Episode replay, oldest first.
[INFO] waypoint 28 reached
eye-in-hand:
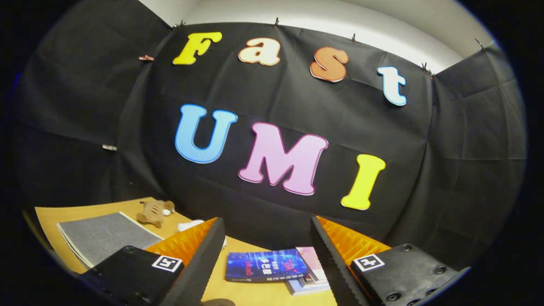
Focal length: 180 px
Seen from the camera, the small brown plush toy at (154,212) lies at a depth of 631 millimeters.
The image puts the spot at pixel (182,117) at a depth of 895 millimeters.
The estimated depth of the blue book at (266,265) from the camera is 490 millimeters.
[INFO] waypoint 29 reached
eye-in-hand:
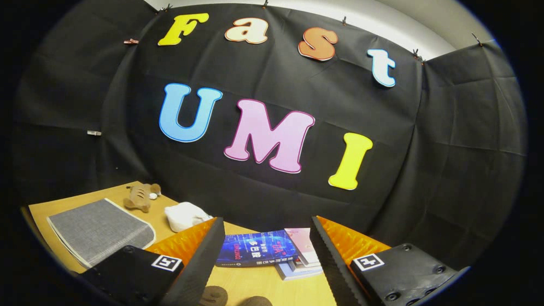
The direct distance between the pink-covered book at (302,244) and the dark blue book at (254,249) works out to 169 millimeters.
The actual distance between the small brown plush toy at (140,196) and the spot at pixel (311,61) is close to 1081 millimeters.
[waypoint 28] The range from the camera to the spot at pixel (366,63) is 799 millimeters.
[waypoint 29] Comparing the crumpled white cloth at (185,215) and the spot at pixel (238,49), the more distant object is the spot at pixel (238,49).
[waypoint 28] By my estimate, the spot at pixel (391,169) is 773 millimeters from the camera.
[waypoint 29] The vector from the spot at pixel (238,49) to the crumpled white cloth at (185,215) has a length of 900 millimeters.
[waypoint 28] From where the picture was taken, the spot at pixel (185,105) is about 902 millimeters away.
